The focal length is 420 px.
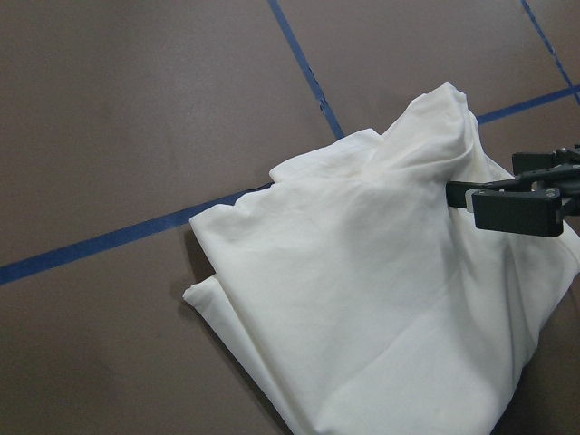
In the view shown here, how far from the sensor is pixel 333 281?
29.5 cm

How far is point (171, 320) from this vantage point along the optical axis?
26.7 centimetres

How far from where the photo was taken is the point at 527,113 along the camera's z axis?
0.499 m

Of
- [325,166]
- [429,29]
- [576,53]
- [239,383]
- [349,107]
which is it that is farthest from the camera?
[576,53]

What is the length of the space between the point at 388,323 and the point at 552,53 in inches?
19.33

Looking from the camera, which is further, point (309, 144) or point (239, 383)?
point (309, 144)

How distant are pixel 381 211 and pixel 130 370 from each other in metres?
0.198

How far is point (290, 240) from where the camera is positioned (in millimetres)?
293

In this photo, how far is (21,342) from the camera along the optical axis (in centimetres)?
23.1

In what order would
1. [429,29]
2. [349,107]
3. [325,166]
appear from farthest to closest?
[429,29] → [349,107] → [325,166]

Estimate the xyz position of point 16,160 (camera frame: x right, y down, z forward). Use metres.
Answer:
(-0.168, -0.036, 0.258)

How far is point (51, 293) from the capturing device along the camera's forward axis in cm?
24.4

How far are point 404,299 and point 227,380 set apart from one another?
13.9cm

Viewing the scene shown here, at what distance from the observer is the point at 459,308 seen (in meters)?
0.328

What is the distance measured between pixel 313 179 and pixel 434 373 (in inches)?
6.57

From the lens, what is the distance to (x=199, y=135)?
31.4 centimetres

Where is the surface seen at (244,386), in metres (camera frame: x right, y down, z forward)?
(-0.030, 0.108, 0.272)

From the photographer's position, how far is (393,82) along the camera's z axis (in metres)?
0.419

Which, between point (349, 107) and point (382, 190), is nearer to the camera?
point (382, 190)

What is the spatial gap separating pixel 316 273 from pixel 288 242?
2.9 centimetres

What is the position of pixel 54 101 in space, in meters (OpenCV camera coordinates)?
(-0.156, -0.078, 0.278)

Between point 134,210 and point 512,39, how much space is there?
516 millimetres

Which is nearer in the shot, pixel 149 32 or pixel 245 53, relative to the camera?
pixel 149 32
